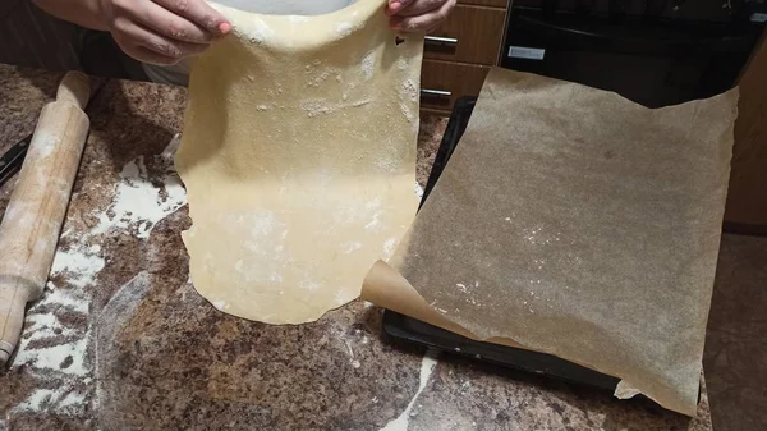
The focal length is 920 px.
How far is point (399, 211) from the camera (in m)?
1.034
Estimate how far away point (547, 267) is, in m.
0.977
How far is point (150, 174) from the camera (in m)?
1.045
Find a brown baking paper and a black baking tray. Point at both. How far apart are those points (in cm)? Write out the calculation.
Brown baking paper: at (575, 233), depth: about 101.0 cm
Black baking tray: at (474, 347), depth: about 88.5 cm
Gap across the image: about 16.3 cm
Depth gap = 101.0 - 88.5 = 12.5 cm
Distance = sqrt(gap across the image^2 + depth gap^2) = sqrt(16.3^2 + 12.5^2) = 20.5 cm
